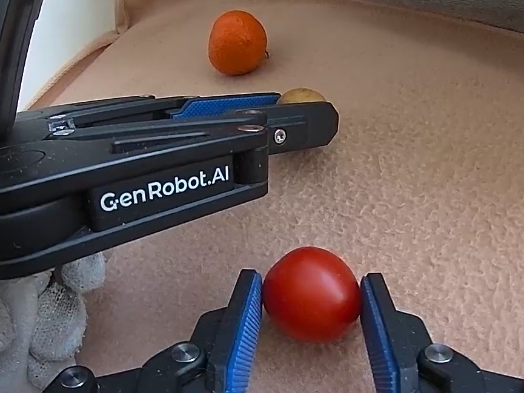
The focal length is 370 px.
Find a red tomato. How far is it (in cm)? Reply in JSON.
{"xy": [312, 296], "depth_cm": 11.3}
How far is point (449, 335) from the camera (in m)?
0.12
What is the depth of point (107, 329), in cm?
14.3
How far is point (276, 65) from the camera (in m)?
0.22
